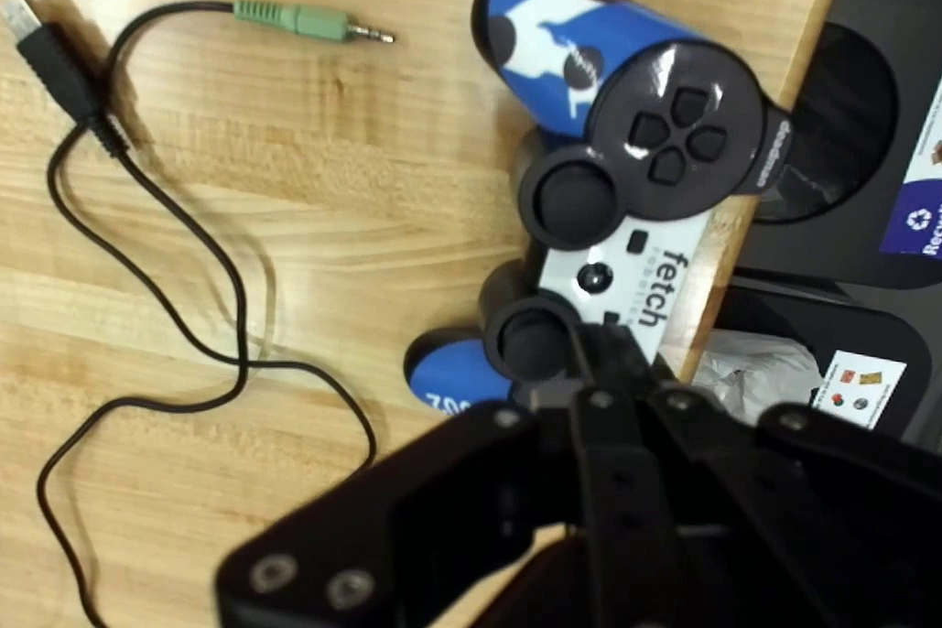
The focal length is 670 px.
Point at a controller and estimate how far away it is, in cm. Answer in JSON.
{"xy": [601, 276], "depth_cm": 20.2}
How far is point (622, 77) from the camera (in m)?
0.167
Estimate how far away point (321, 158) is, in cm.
23.7
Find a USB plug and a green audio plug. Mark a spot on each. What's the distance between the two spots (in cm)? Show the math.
USB plug: pixel (66, 79), depth ≈ 22.3 cm
Green audio plug: pixel (315, 24), depth ≈ 20.9 cm
Gap across the image ≈ 8.7 cm
Depth gap = 22.3 - 20.9 = 1.4 cm
Straight-line distance = √(gap across the image² + depth gap²) = √(8.7² + 1.4²) = 8.8 cm
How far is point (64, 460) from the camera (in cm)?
31.8
